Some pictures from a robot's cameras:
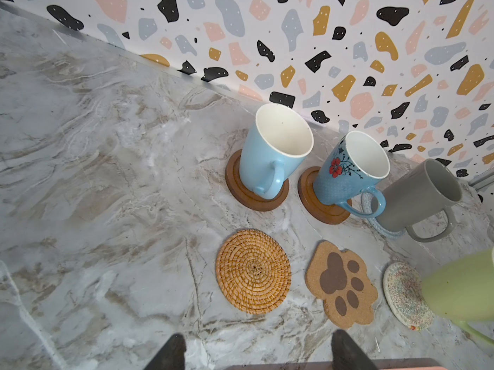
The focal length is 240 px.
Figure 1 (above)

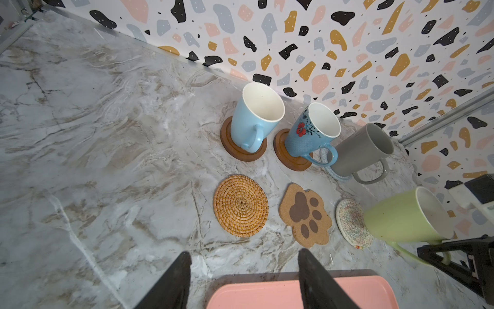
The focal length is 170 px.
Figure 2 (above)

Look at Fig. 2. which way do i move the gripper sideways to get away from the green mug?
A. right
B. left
B. left
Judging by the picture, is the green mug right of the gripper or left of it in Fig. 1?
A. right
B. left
A. right
